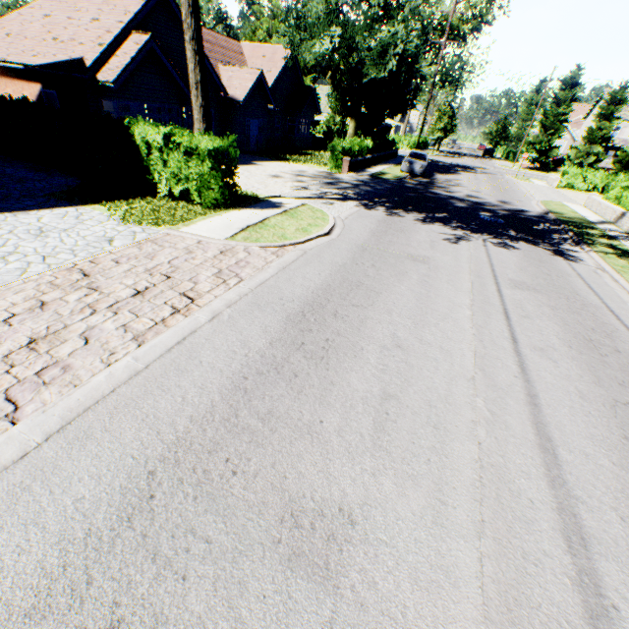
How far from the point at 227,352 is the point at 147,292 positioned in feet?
7.48

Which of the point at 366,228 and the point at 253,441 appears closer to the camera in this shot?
the point at 253,441

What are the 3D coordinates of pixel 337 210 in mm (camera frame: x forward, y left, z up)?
(12742, -936, 4201)

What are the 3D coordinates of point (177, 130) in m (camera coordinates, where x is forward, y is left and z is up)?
(10.18, 4.44, 5.96)

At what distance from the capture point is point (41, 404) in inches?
142

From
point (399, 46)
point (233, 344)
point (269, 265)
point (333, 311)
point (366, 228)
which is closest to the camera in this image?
point (233, 344)

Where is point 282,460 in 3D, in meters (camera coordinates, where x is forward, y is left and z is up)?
(3.43, 0.35, -1.59)

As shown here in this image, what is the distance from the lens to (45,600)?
229 centimetres

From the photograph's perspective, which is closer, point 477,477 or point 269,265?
point 477,477

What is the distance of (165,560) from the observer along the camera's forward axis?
8.43 feet

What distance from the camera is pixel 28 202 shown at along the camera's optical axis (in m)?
9.18

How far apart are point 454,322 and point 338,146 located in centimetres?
1819

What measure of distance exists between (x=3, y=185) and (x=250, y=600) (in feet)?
45.9

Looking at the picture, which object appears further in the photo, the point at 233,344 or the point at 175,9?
the point at 175,9

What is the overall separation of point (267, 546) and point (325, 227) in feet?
30.0

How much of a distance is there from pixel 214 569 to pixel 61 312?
458 centimetres

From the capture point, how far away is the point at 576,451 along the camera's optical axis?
13.2 ft

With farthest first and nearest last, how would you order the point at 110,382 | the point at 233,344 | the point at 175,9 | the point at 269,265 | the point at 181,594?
the point at 175,9 > the point at 269,265 > the point at 233,344 > the point at 110,382 > the point at 181,594

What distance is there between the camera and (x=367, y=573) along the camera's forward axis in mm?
2674

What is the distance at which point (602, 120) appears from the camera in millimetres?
40719

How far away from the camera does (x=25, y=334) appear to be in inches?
176

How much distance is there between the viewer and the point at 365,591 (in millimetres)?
2570

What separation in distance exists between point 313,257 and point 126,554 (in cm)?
685
